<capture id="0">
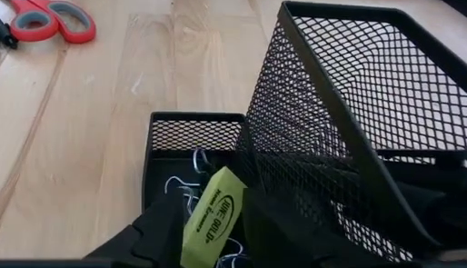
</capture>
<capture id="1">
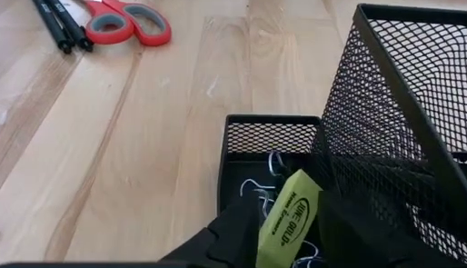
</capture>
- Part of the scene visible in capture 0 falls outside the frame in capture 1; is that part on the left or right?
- Right.
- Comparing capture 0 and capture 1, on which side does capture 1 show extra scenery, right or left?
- Left.
